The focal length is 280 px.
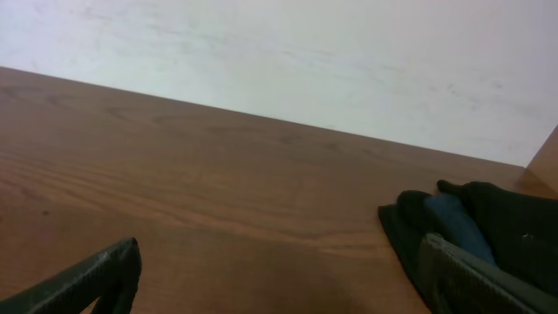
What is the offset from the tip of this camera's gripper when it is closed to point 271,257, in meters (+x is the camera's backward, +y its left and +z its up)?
(-0.207, 0.005, -0.074)

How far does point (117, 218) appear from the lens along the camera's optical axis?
309 millimetres

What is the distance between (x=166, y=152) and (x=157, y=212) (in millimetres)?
131

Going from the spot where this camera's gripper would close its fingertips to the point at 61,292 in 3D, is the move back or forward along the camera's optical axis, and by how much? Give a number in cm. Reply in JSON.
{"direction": "back", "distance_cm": 3.1}

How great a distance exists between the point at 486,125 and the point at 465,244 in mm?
368

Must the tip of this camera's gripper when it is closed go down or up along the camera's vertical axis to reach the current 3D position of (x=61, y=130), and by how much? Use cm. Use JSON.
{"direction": "up", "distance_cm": 7.4}

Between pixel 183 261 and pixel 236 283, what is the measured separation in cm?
5.8

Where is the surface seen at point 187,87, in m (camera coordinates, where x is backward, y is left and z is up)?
(-0.587, 0.184, 0.142)

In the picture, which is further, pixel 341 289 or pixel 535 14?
pixel 535 14

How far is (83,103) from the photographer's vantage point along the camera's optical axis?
0.521 m

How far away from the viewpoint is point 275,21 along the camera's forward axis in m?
0.513

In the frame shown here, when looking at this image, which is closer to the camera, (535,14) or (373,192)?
(373,192)

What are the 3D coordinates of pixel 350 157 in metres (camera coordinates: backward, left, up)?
(-0.520, -0.135, -0.003)

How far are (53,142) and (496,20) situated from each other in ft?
2.449

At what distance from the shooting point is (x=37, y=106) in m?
0.480

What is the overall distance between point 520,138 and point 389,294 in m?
0.529

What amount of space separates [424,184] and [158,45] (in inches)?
21.90

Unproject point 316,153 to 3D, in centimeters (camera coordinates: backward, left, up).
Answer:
(-50.7, -7.2, 0.3)

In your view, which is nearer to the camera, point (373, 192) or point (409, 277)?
point (409, 277)

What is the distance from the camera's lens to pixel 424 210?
0.386 m

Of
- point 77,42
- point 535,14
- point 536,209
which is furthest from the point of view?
point 77,42

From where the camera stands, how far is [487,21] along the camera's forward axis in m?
0.493

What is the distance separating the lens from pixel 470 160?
0.600 m

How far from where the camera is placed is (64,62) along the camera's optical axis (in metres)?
0.581

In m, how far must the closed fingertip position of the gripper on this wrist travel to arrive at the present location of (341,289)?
0.224

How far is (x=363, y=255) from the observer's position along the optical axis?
326 mm

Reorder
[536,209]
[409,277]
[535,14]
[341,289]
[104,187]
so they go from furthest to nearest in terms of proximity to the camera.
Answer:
[535,14] > [536,209] > [104,187] > [409,277] > [341,289]
